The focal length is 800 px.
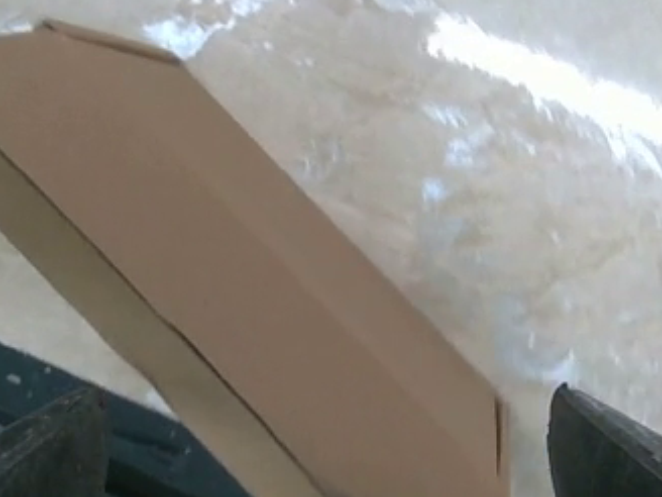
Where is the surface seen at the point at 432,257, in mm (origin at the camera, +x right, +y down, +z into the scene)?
(38, 4, 298)

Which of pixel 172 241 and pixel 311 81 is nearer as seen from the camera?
pixel 172 241

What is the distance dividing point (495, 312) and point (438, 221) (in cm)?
4.0

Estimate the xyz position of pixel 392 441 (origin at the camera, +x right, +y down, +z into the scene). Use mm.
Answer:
(15, 49, 197)

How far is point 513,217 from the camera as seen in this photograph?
0.29 metres

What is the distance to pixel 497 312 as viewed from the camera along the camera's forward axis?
296 millimetres

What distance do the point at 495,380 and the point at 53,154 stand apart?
0.18 metres

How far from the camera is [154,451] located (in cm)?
31.9

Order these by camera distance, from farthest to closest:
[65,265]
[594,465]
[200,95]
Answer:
[200,95]
[65,265]
[594,465]

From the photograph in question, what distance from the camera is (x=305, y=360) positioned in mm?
195

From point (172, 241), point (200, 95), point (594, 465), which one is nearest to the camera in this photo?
point (594, 465)

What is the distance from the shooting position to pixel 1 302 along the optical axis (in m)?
0.33

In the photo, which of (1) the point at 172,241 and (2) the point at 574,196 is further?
(2) the point at 574,196

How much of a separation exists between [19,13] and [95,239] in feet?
0.59

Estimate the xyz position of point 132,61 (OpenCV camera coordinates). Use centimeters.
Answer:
(-6.2, -5.7, 25.1)

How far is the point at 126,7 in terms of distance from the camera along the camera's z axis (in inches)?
12.09

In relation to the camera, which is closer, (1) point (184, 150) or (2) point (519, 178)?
(1) point (184, 150)

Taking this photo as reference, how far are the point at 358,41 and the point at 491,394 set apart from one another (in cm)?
13.9

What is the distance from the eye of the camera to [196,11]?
0.30 meters

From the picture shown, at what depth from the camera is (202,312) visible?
182 millimetres

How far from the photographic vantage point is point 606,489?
4.58 inches

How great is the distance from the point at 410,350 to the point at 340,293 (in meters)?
0.03

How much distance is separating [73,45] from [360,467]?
0.449 feet
